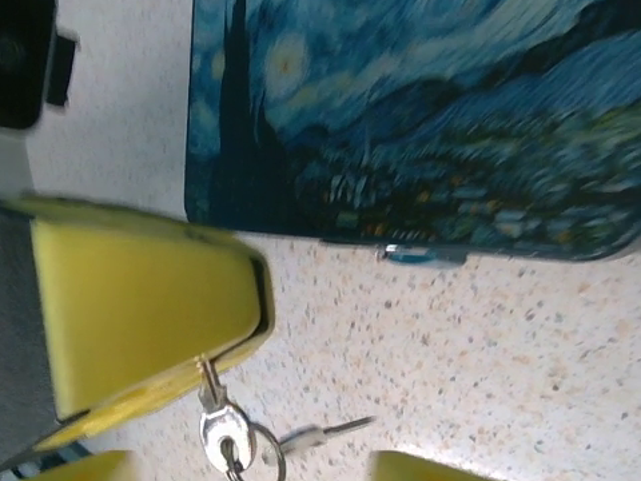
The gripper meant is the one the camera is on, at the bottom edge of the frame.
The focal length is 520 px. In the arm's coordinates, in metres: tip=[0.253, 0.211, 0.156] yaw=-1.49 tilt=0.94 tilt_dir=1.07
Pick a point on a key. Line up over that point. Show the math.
Key: pixel (306, 437)
Going straight down, the gripper lands at: (558, 373)
Offset right in the picture ≈ -0.125 m
Offset up in the picture ≈ -0.050 m
Picture right, in the arm's axes = (cos(yaw), sin(yaw)) = (cos(-1.49), sin(-1.49)) = (0.081, -0.997)
Picture up, in the arm's axes = (-sin(yaw), cos(yaw)) = (0.997, 0.081)
Move = offset right × picture right + offset up × picture up = -0.125 × (0.081, -0.997) + (-0.050) × (0.997, 0.081) = (-0.060, 0.121) m
Target = tip + move = (0.253, 0.211) + (-0.060, 0.121) = (0.193, 0.332) m
Distance to move = √((-0.060)² + 0.121²) = 0.135 m
Lined up to begin with (within 0.02 m)? 0.135 ≥ 0.02, so no
